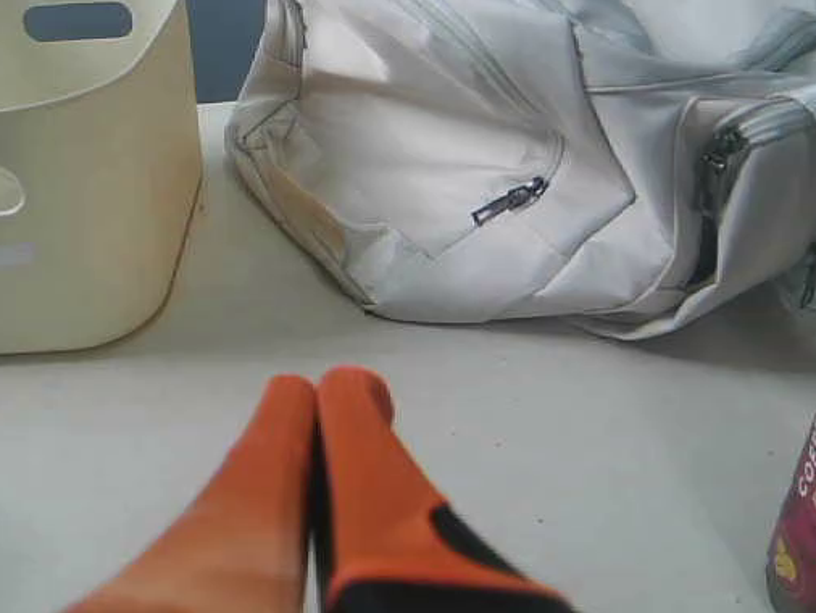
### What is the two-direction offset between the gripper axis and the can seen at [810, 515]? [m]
To center the can seen at [810, 515] on the tool axis, the gripper moves 0.149 meters right and 0.097 meters down.

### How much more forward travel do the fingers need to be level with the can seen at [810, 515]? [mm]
The approach depth from the fingertips to the can seen at [810, 515] is about 94 millimeters.

